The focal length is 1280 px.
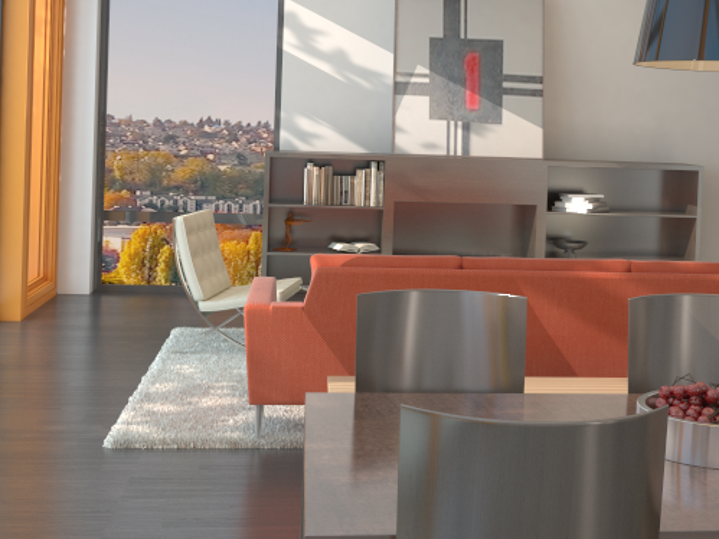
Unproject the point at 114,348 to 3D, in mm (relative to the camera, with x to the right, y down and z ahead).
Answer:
(-1461, 462, 8003)

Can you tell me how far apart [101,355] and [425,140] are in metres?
3.34

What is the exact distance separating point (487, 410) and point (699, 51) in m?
1.13

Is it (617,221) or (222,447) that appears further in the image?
(617,221)

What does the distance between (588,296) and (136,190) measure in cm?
555

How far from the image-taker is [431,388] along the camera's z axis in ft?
12.0

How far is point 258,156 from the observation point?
10359mm

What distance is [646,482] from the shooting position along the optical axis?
2203mm

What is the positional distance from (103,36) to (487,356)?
725 cm

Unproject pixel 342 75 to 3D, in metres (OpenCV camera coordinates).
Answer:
(-0.14, -1.55, 10.23)

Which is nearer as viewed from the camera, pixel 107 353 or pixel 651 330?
pixel 651 330

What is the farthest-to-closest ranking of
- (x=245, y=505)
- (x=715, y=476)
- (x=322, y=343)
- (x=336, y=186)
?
(x=336, y=186) → (x=322, y=343) → (x=245, y=505) → (x=715, y=476)

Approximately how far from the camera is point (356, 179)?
32.1 feet

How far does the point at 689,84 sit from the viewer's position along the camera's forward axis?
1035cm

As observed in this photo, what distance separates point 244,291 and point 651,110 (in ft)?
13.8

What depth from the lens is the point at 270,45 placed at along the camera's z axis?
1026 centimetres

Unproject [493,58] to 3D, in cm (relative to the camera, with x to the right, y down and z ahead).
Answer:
(106, -168, 1003)

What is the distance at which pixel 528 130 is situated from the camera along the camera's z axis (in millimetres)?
10016

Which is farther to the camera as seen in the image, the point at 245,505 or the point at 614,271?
the point at 614,271

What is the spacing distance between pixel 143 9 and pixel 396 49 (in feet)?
6.63

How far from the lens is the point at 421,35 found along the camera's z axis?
10.0 meters

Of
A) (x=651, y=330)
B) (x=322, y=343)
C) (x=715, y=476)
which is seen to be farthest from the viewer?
(x=322, y=343)

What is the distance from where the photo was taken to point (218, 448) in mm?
5699
